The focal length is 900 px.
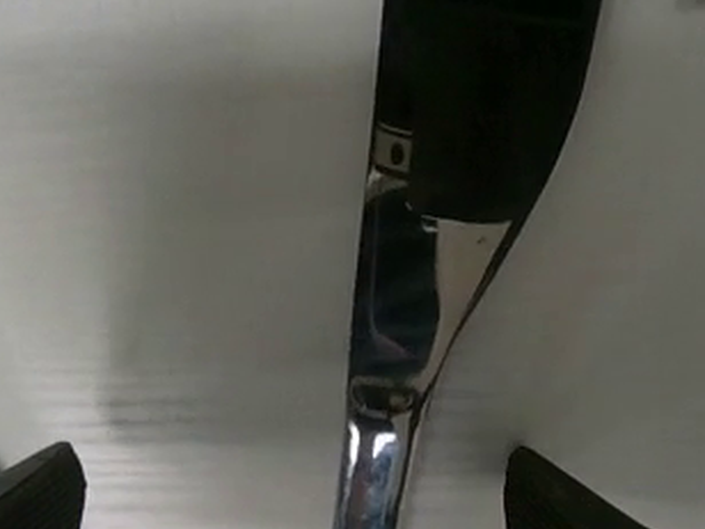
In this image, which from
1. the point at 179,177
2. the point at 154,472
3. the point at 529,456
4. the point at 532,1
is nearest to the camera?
the point at 532,1

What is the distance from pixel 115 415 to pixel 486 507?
0.068 meters

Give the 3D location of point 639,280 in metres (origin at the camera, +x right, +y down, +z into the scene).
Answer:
(0.038, 0.002, 0.120)

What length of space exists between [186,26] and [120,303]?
48mm

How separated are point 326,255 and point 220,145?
0.069ft

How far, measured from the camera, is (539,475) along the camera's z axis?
0.132 m

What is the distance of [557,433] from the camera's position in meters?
0.142

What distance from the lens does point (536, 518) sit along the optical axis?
0.128 meters

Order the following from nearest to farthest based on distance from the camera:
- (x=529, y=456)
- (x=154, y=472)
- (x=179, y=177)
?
(x=179, y=177)
(x=529, y=456)
(x=154, y=472)

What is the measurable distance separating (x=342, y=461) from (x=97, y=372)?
0.146ft

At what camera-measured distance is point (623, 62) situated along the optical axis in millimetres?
101

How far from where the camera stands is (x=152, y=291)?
0.436ft

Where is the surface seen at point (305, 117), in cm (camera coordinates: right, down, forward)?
(-0.6, -1.7, 11.0)

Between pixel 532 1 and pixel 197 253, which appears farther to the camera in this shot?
pixel 197 253

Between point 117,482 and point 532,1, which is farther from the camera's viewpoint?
point 117,482

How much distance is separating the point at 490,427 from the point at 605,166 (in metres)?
0.052

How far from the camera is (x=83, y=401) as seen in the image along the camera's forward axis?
0.500ft

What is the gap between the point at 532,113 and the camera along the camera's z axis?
0.103m

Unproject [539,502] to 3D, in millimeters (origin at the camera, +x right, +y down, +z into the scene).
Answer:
(27, 34, 127)

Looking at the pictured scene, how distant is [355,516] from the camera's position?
163 mm

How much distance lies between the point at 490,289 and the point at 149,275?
0.049 meters

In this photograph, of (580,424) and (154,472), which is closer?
(580,424)

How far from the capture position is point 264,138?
11.3 centimetres
